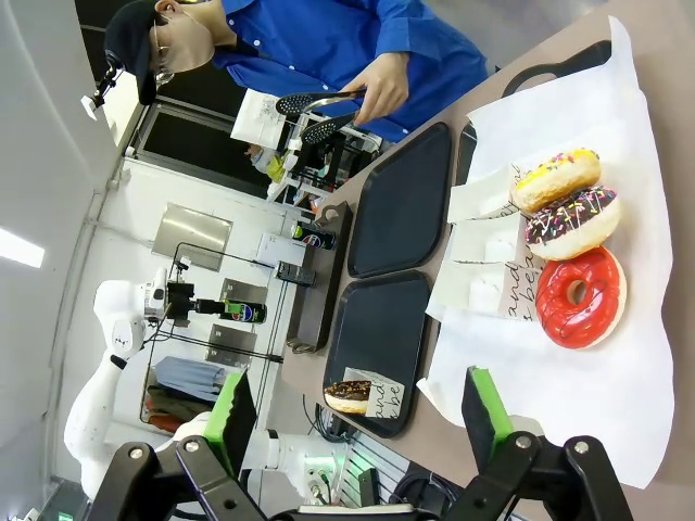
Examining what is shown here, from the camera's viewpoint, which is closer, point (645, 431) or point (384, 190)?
point (645, 431)

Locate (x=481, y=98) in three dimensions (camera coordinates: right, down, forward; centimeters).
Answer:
(21.2, -27.0, 56.0)

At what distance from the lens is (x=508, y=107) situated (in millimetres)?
458

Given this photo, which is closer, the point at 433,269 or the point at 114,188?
the point at 433,269

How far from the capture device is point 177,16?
615 millimetres

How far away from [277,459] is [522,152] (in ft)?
3.130

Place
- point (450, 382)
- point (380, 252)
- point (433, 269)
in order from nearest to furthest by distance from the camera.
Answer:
point (450, 382) → point (433, 269) → point (380, 252)

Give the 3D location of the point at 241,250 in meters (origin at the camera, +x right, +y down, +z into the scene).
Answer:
(-0.987, -0.167, 3.547)

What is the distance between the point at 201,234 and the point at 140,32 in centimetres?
302.1

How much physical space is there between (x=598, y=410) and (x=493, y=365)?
0.140m

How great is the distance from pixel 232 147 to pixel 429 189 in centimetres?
348.4

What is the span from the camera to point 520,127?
0.440 meters

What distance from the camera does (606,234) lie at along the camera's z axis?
10.05 inches

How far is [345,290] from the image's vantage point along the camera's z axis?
33.96 inches

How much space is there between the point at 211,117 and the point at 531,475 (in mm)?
4059

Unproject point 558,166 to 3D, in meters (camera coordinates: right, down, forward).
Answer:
(0.180, -0.087, 0.296)

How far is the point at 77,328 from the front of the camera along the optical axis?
2.826 m

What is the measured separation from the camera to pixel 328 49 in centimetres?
67.9

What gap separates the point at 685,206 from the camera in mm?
239

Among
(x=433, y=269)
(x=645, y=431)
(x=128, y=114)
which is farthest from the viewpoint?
(x=128, y=114)

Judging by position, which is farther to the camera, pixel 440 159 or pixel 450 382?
pixel 440 159

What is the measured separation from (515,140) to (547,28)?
4.565ft

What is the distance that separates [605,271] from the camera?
27.2cm
